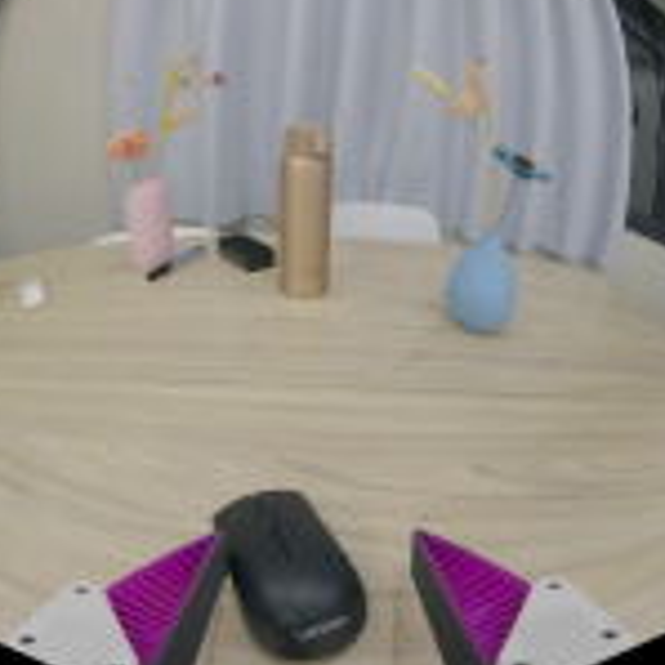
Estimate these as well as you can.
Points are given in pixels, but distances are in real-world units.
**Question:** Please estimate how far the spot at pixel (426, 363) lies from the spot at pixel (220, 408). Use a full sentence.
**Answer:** The spot at pixel (426, 363) and the spot at pixel (220, 408) sit about 0.201 m from each other.

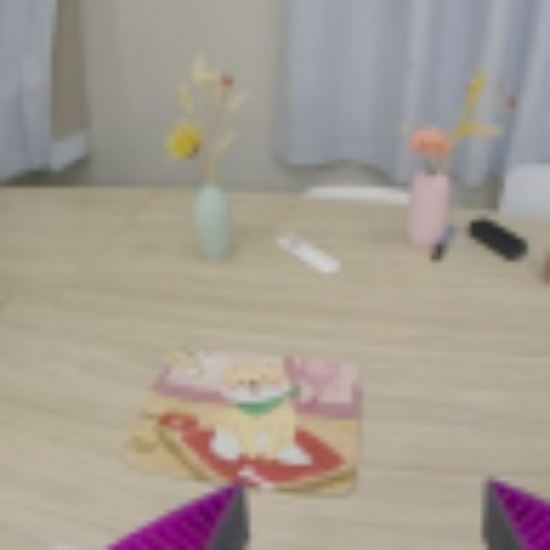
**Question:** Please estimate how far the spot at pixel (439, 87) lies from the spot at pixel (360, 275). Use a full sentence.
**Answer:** The spot at pixel (439, 87) and the spot at pixel (360, 275) sit about 0.776 m from each other.

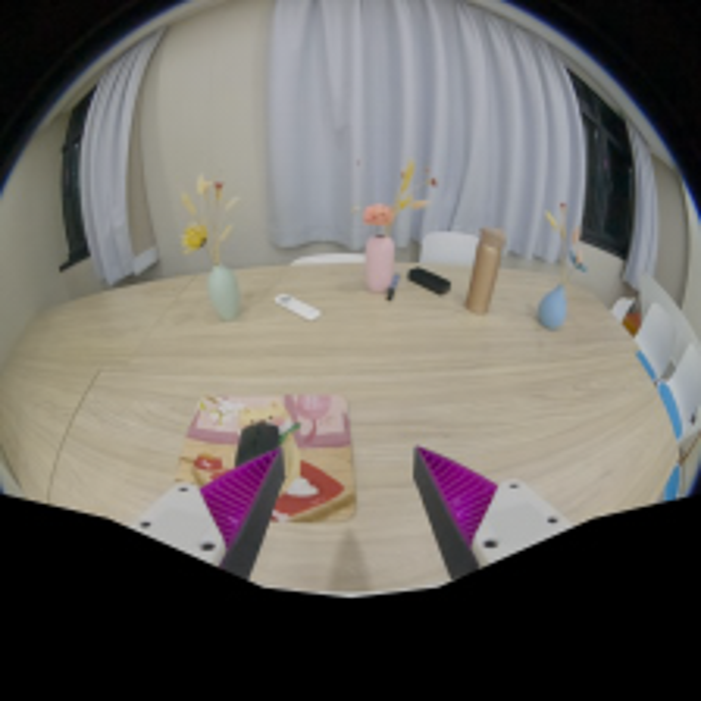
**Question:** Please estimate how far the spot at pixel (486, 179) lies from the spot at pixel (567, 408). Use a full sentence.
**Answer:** The spot at pixel (486, 179) and the spot at pixel (567, 408) sit about 1.115 m from each other.

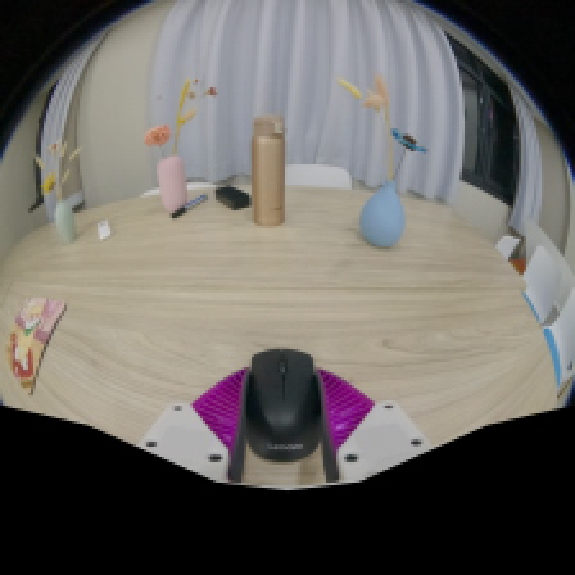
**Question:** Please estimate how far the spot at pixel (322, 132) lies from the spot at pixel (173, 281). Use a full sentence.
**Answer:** The spot at pixel (322, 132) and the spot at pixel (173, 281) sit about 0.972 m from each other.

